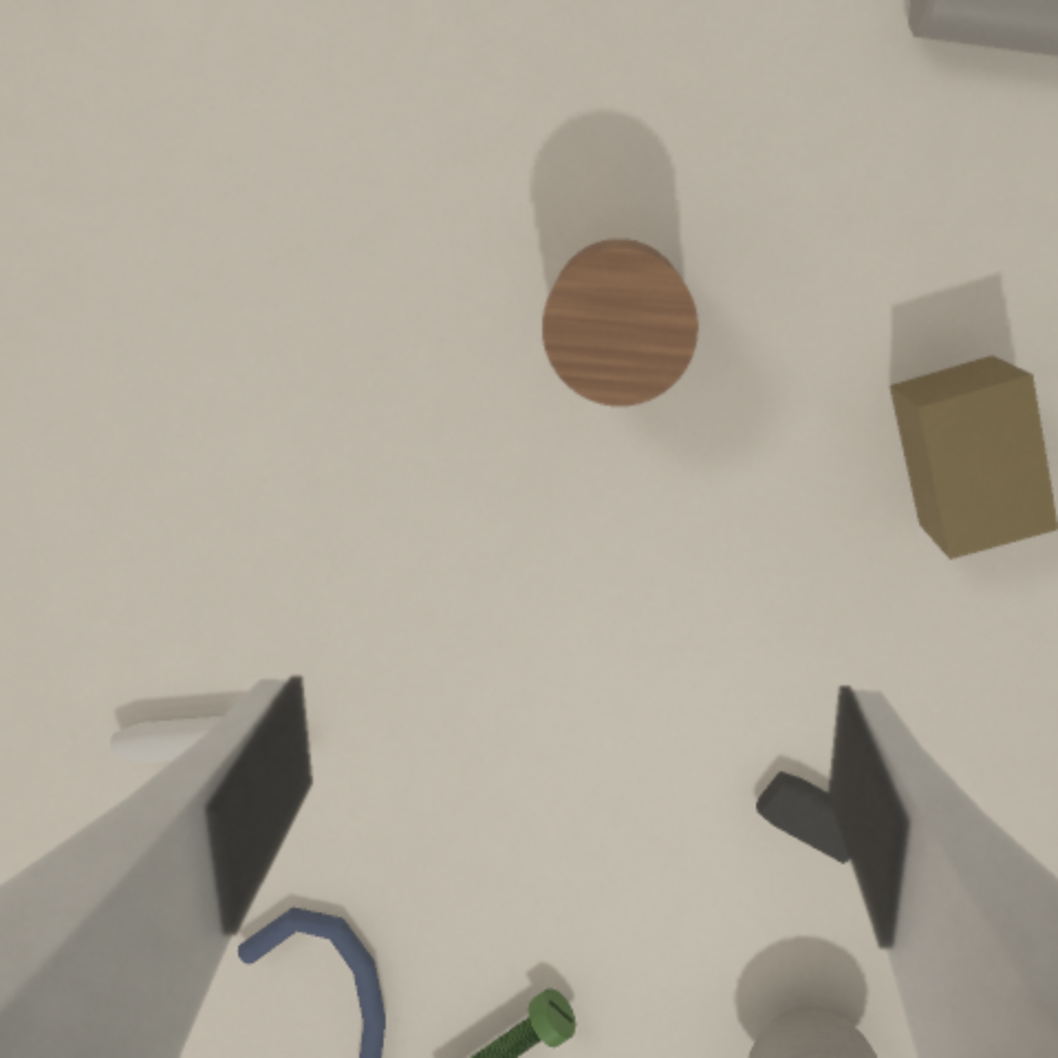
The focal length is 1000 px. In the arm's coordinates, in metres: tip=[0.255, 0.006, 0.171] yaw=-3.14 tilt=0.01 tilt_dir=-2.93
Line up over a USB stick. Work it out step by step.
USB stick: at (803, 814)
Spot straight below the gripper: (589, 453)
Gap right in the picture: about 0.060 m
Gap up in the picture: about -0.099 m
Picture right, in the arm's axes = (cos(yaw), sin(yaw)) = (cos(-3.14), sin(-3.14)) = (-1.000, -0.002)
Picture up, in the arm's axes = (-sin(yaw), cos(yaw)) = (0.002, -1.000)
Move = gap right * picture right + gap up * picture up = 0.060 * (-1.000, -0.002) + (-0.099) * (0.002, -1.000) = (-0.060, 0.099) m
Goal = tip + move = (0.255, 0.006) + (-0.060, 0.099) = (0.195, 0.105) m
Length of the move = sqrt((-0.060)^2 + 0.099^2) = 0.116 m
Lined up before the move (within 0.02 m)? 0.116 >= 0.02, so no
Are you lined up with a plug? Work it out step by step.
Plug: at (159, 739)
Spot straight below the gripper: (589, 453)
Gap right in the picture: about -0.113 m
Gap up in the picture: about -0.078 m
Picture right, in the arm's axes = (cos(yaw), sin(yaw)) = (cos(-3.14), sin(-3.14)) = (-1.000, -0.002)
Picture up, in the arm's axes = (-sin(yaw), cos(yaw)) = (0.002, -1.000)
Move = gap right * picture right + gap up * picture up = -0.113 * (-1.000, -0.002) + (-0.078) * (0.002, -1.000) = (0.113, 0.078) m
Goal = tip + move = (0.255, 0.006) + (0.113, 0.078) = (0.368, 0.084) m
Length of the move = sqrt(0.113^2 + 0.078^2) = 0.137 m
Lined up (within 0.02 m)? 0.137 >= 0.02, so no
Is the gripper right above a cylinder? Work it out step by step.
Cylinder: at (620, 322)
Spot straight below the gripper: (589, 453)
Gap right in the picture: about 0.006 m
Gap up in the picture: about 0.037 m
Picture right, in the arm's axes = (cos(yaw), sin(yaw)) = (cos(-3.14), sin(-3.14)) = (-1.000, -0.002)
Picture up, in the arm's axes = (-sin(yaw), cos(yaw)) = (0.002, -1.000)
Move = gap right * picture right + gap up * picture up = 0.006 * (-1.000, -0.002) + 0.037 * (0.002, -1.000) = (-0.006, -0.037) m
Goal = tip + move = (0.255, 0.006) + (-0.006, -0.037) = (0.249, -0.031) m
Length of the move = sqrt((-0.006)^2 + (-0.037)^2) = 0.037 m
Lined up (within 0.02 m)? 0.037 >= 0.02, so no
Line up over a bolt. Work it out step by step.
Bolt: at (541, 1026)
Spot straight below the gripper: (589, 453)
Gap right in the picture: about -0.012 m
Gap up in the picture: about -0.169 m
Picture right, in the arm's axes = (cos(yaw), sin(yaw)) = (cos(-3.14), sin(-3.14)) = (-1.000, -0.002)
Picture up, in the arm's axes = (-sin(yaw), cos(yaw)) = (0.002, -1.000)
Move = gap right * picture right + gap up * picture up = -0.012 * (-1.000, -0.002) + (-0.169) * (0.002, -1.000) = (0.012, 0.169) m
Goal = tip + move = (0.255, 0.006) + (0.012, 0.169) = (0.267, 0.175) m
Length of the move = sqrt(0.012^2 + 0.169^2) = 0.169 m
Lined up before the move (within 0.02 m)? 0.169 >= 0.02, so no
